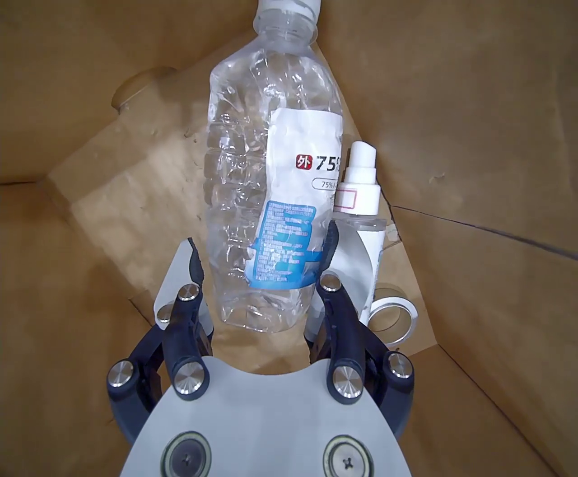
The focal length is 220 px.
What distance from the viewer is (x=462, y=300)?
0.122 metres

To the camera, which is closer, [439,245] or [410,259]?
[439,245]

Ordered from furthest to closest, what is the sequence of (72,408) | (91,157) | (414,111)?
1. (91,157)
2. (72,408)
3. (414,111)

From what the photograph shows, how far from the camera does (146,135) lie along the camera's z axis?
0.484ft

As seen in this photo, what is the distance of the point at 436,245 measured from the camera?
123 mm

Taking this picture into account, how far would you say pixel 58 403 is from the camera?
4.10 inches

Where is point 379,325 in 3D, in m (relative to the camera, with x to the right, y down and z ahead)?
(0.090, 0.081, 0.184)

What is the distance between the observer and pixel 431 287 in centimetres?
15.6

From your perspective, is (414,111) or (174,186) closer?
(414,111)

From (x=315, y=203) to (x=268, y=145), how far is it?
3.6 centimetres

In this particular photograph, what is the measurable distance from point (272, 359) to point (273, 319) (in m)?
0.103

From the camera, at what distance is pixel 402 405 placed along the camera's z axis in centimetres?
6.0

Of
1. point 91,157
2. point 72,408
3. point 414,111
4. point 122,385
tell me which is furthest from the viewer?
point 91,157

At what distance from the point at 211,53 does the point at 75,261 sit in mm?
171

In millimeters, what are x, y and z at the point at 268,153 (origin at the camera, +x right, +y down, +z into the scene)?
(-4, -38, 105)

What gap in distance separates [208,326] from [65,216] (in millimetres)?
160

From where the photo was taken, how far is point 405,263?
0.569ft

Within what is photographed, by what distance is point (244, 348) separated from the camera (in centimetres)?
19.5

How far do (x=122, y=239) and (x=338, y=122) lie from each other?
173mm

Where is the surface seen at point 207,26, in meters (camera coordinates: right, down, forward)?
(-0.035, -0.108, 0.108)

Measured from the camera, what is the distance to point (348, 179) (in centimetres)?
13.3

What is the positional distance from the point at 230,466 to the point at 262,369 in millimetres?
169

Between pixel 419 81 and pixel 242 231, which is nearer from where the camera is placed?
pixel 419 81
